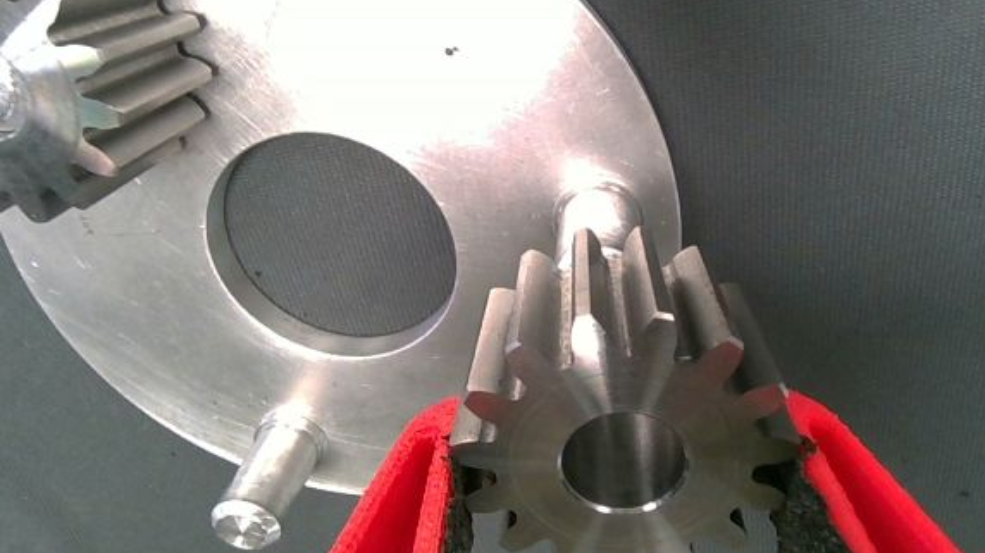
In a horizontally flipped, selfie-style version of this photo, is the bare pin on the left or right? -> right
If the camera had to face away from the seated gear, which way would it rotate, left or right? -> right
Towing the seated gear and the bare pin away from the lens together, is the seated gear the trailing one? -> yes
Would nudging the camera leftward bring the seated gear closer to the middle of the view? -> yes
